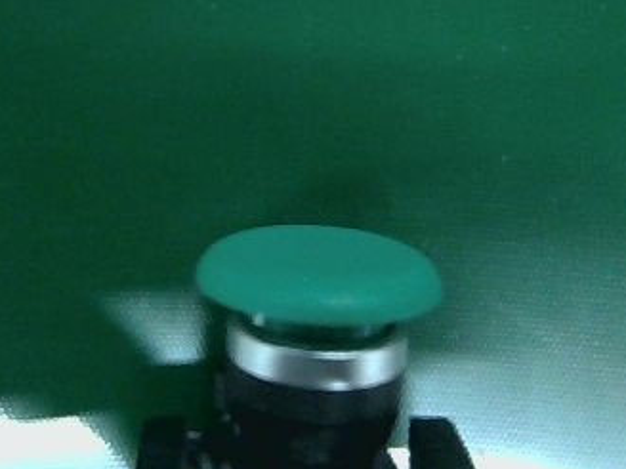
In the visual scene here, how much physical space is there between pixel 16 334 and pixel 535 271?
9.4cm

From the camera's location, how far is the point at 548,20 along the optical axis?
0.160m

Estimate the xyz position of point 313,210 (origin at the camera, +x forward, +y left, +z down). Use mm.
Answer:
(159, 0, -4)

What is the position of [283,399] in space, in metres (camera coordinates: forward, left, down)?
(0.134, 0.004, 0.024)

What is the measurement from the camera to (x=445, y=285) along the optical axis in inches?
6.52

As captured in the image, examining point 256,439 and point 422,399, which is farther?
point 422,399

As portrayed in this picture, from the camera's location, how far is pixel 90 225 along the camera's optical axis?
0.153 meters

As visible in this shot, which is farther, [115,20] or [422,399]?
[422,399]

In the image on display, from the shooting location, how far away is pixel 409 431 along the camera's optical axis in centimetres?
15.5

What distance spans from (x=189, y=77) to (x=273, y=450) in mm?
63

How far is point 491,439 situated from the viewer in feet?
0.568

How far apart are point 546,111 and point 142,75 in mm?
72

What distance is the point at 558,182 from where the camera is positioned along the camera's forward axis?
16.5cm

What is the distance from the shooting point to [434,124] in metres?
0.160

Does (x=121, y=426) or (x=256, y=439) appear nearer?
(x=256, y=439)

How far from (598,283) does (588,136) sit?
0.090 feet

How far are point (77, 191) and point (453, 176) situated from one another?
0.219ft

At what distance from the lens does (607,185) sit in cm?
16.7

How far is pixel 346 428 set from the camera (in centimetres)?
13.4

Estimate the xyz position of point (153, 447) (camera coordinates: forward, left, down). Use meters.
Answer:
(0.140, 0.025, 0.033)

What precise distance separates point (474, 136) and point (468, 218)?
0.049ft
